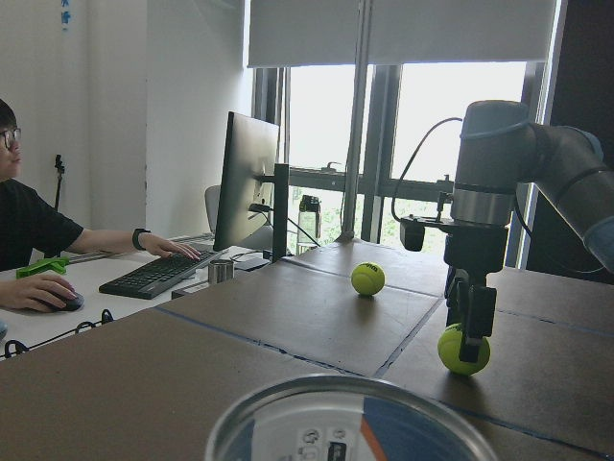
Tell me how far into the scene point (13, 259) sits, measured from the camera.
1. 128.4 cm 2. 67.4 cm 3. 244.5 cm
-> 1.
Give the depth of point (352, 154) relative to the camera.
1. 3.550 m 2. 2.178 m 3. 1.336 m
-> 3.
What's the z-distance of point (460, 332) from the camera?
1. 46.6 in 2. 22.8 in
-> 2.
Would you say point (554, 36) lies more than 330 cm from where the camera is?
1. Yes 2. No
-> 2.
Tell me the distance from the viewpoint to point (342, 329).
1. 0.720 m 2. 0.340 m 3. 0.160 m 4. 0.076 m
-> 1.
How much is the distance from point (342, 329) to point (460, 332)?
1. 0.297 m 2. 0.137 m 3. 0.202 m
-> 3.
